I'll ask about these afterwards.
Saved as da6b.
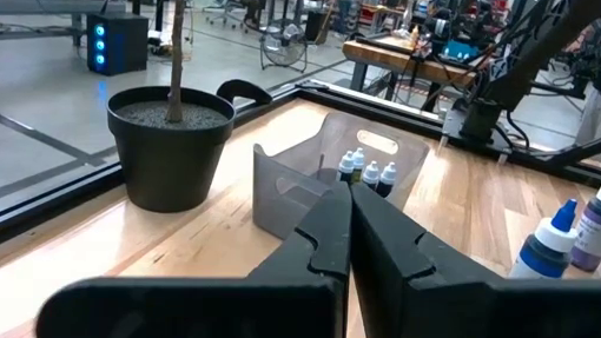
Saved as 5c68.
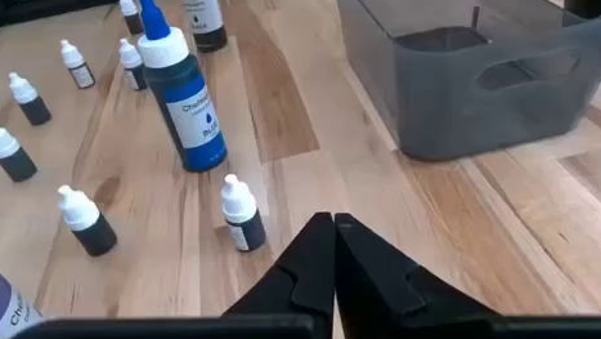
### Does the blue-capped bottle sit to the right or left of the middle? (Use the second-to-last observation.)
right

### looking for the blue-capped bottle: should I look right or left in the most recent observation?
left

